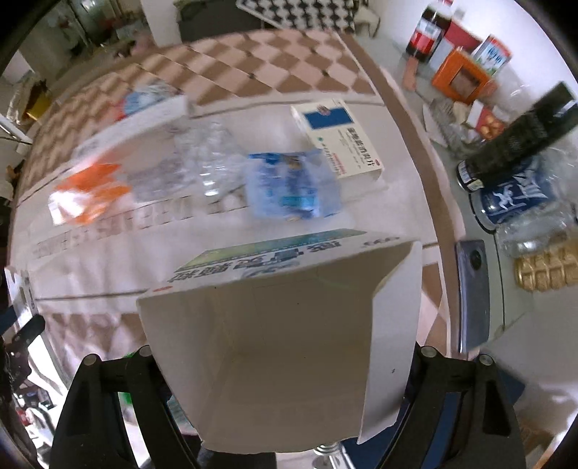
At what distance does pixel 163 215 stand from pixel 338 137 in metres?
0.198

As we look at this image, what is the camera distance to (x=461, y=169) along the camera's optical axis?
0.733ft

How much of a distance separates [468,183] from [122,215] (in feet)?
1.401

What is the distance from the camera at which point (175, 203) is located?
0.641 ft

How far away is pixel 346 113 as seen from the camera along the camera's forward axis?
0.225 m

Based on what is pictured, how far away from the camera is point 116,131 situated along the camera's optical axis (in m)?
0.197

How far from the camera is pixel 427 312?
0.615 feet

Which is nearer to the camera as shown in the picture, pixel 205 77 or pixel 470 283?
pixel 470 283

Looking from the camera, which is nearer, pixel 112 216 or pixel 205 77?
pixel 112 216

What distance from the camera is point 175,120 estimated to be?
215 millimetres

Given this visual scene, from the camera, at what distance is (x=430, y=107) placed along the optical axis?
24.5 cm

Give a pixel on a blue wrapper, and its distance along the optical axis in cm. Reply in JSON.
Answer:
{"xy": [293, 186], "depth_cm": 19.0}

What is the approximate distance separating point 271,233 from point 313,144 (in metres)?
0.104

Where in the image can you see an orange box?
(461, 78)

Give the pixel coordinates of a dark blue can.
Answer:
(513, 197)

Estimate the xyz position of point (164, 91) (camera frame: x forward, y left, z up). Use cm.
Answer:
(22.6, 17.5, 21.7)

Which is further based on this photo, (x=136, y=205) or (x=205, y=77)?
(x=205, y=77)

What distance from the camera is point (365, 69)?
0.826ft

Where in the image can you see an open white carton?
[285,325]

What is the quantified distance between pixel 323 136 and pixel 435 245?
0.549ft

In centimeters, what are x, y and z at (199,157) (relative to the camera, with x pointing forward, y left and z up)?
(20.5, 9.0, 8.8)
